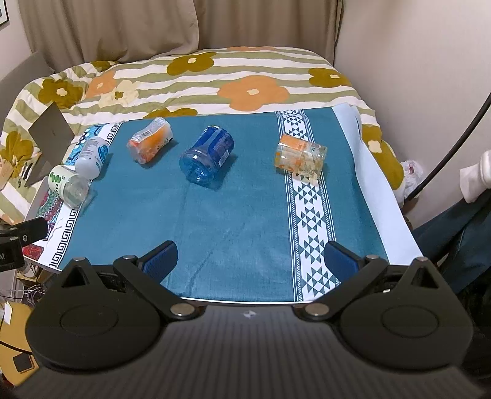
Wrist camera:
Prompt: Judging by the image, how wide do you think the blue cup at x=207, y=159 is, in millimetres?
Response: 59 millimetres

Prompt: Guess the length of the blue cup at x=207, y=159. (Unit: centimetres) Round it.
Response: 10 centimetres

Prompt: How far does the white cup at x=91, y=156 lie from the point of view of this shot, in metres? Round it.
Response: 0.36 metres

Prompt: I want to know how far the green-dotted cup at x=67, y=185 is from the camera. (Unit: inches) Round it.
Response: 13 inches

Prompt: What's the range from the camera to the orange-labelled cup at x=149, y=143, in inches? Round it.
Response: 15 inches

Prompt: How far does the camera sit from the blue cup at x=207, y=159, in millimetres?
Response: 343 millimetres

